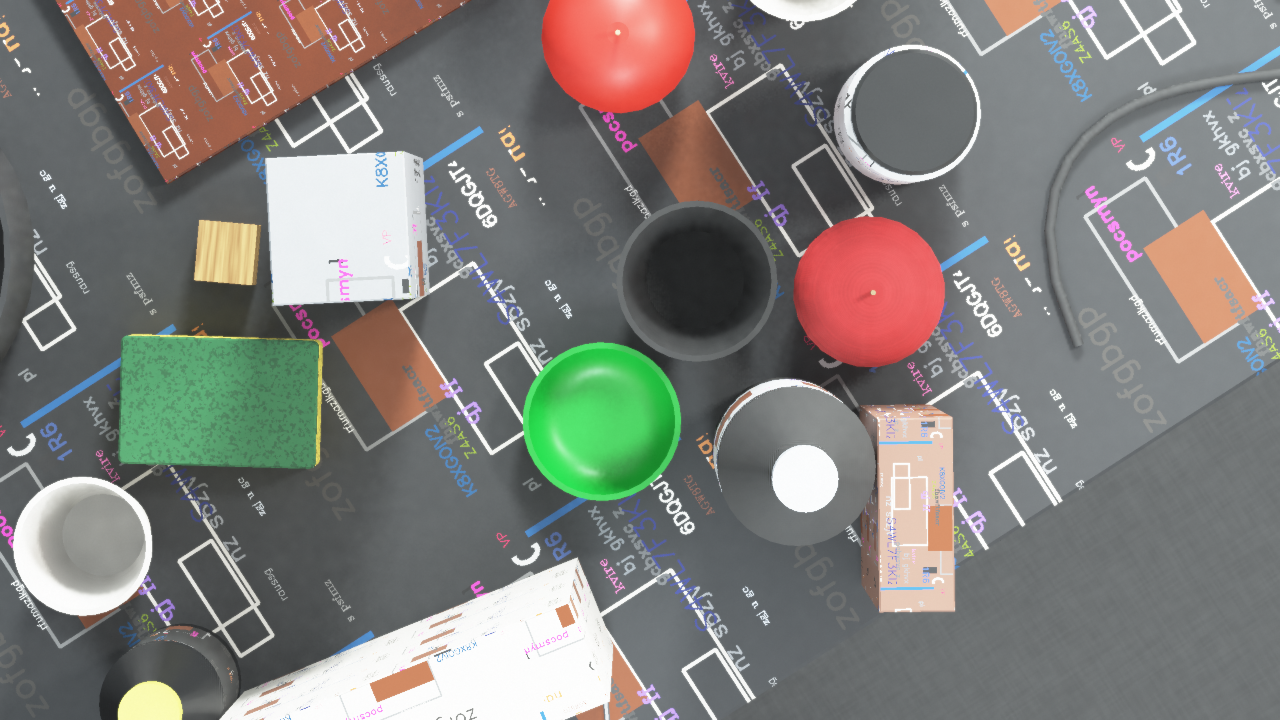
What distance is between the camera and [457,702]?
2.128 metres

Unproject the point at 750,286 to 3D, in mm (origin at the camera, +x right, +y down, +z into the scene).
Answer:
(57, -38, 2394)

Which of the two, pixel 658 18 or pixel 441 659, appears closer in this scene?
pixel 441 659

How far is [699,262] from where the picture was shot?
241.2cm

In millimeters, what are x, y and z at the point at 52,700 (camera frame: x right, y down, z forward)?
(-307, 178, 2422)

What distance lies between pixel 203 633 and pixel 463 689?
303 mm

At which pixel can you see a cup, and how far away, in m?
(83,546), 2.416 m

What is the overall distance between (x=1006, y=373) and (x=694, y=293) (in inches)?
6.62

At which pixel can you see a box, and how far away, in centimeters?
(347, 228), 222.0 centimeters

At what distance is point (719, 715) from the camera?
242.2cm

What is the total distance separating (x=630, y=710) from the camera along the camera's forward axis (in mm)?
2422

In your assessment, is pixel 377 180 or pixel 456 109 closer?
pixel 377 180

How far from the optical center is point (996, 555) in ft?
10.500

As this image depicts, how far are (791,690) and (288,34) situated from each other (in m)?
0.938

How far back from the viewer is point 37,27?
241.3cm

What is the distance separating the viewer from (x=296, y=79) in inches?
94.61

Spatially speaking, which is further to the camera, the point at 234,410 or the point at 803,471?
the point at 234,410

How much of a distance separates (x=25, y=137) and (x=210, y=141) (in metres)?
0.098

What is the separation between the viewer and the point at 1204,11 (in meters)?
2.413
